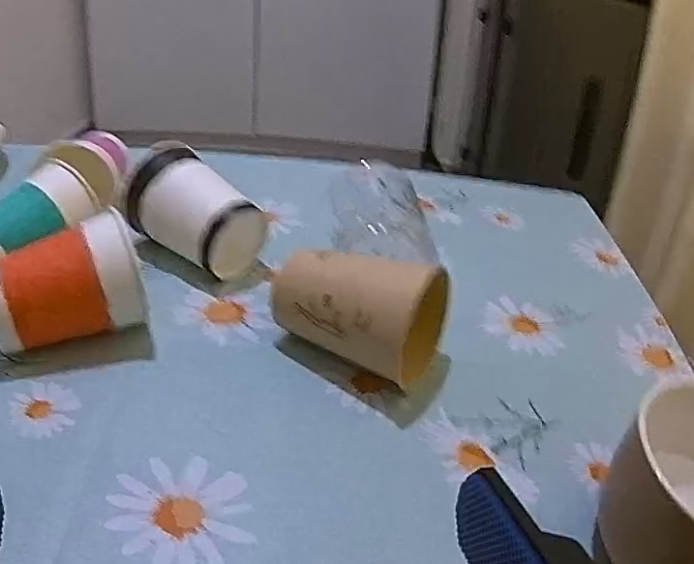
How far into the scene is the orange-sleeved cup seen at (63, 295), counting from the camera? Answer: It's 296 millimetres away.
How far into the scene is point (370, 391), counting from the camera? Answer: It's 327 millimetres away.
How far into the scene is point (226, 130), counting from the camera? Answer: It's 1720 millimetres away.
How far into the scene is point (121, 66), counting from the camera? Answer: It's 1600 millimetres away.
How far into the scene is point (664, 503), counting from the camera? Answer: It's 198 millimetres away.
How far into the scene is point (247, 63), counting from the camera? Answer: It's 1607 millimetres away.
